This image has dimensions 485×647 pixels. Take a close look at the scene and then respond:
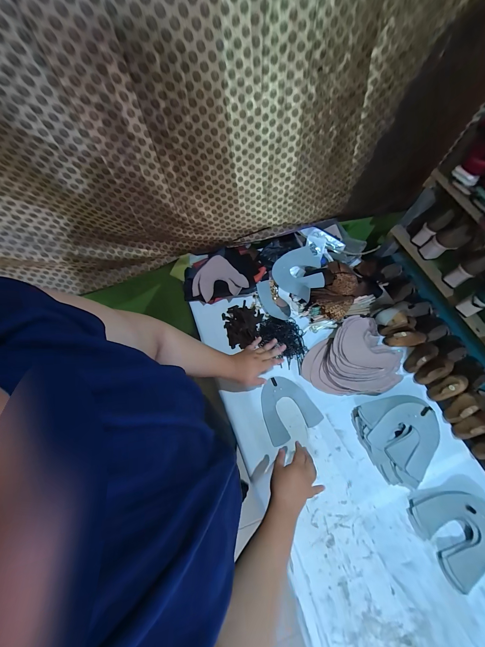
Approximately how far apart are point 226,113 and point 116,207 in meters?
0.361

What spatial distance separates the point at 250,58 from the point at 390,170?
2.015ft

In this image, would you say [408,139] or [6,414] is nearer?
[6,414]

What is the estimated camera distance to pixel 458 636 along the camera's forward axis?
1.549 ft

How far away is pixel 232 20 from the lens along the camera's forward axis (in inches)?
15.03

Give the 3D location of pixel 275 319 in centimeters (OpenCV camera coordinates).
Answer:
(11.0, -1.3, 76.7)

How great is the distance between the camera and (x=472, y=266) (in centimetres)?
67.6

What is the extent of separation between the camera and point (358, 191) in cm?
82.8

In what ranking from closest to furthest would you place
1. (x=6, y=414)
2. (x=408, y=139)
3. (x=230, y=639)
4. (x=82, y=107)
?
(x=6, y=414) → (x=230, y=639) → (x=82, y=107) → (x=408, y=139)

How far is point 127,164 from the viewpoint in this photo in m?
0.539

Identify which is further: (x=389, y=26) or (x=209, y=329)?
(x=209, y=329)

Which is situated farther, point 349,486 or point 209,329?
point 209,329

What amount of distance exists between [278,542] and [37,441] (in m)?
0.433

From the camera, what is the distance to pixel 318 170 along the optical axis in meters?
0.688

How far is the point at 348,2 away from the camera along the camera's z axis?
0.414m

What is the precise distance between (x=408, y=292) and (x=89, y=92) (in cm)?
111.1

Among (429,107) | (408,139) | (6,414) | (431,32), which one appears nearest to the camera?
(6,414)

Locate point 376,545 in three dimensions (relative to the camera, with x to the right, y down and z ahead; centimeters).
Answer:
(30.9, 51.2, 53.3)

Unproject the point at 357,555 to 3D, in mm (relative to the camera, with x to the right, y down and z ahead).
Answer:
(260, 526, 524)

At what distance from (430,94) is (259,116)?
48.9 centimetres

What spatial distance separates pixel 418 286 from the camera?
1.035 m

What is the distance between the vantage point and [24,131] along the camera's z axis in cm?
44.6

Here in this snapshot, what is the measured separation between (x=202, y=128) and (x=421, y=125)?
65.7 cm
